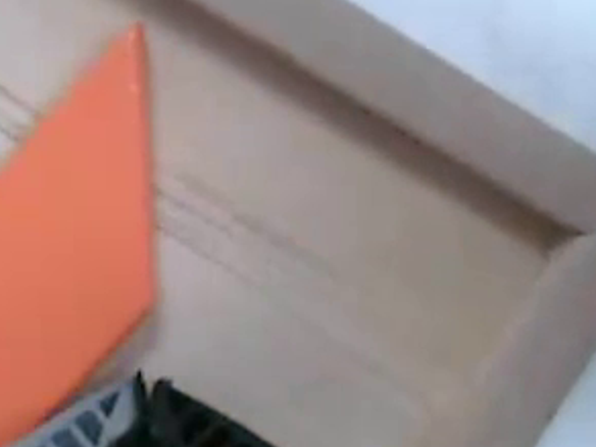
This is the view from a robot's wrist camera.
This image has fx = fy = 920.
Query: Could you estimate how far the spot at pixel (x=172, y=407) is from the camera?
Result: Depth: 117 millimeters.
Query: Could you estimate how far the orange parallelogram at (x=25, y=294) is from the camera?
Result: Depth: 118 millimeters.
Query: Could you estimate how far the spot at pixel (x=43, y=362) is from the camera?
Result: Depth: 119 millimeters.
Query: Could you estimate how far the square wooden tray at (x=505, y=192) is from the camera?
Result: Depth: 120 millimeters.
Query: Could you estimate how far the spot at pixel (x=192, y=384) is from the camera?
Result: Depth: 122 millimeters.
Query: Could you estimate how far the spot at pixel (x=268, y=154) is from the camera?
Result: Depth: 119 millimeters.
